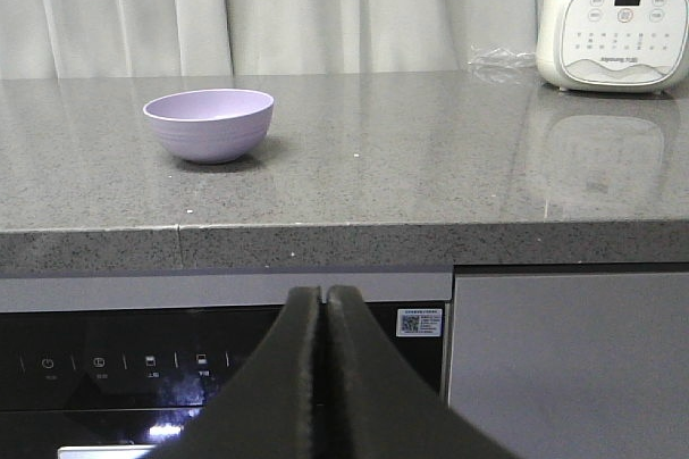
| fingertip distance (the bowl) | 43 cm |
